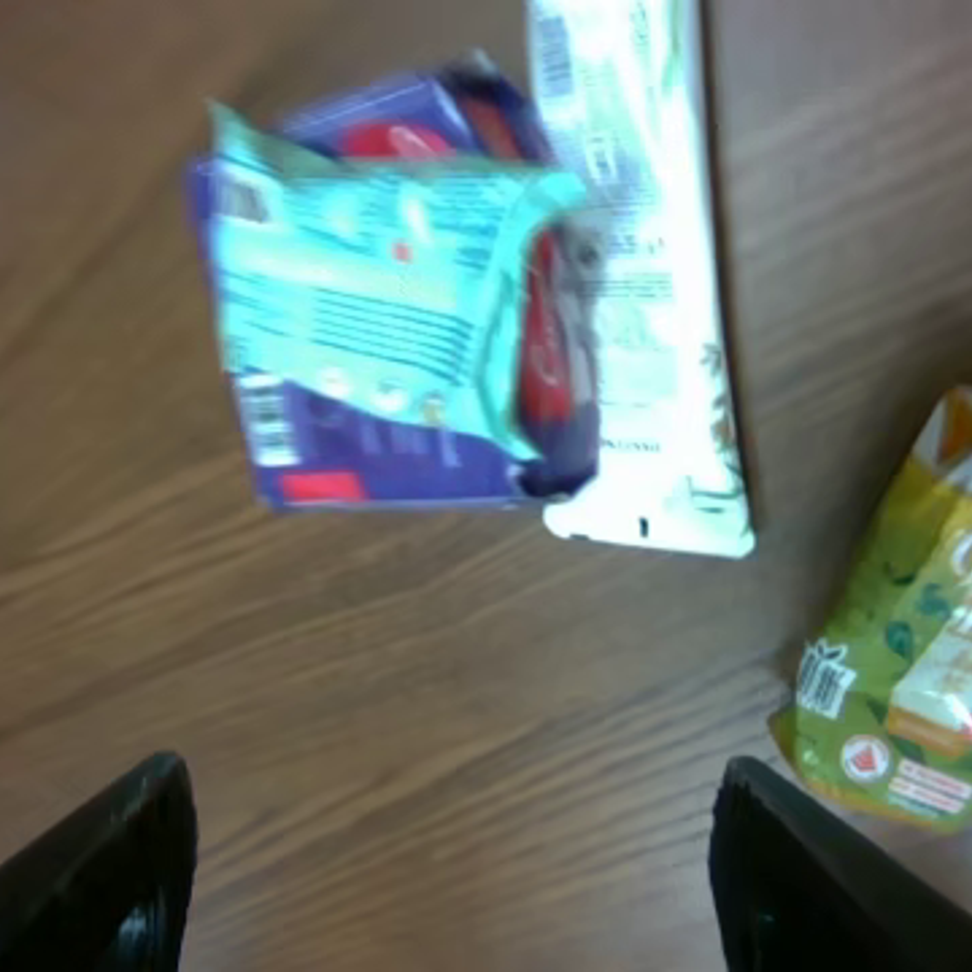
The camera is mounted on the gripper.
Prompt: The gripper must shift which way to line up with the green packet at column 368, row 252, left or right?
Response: left

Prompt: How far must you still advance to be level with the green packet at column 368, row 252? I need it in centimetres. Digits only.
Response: 17.5

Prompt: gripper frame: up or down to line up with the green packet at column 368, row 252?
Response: up

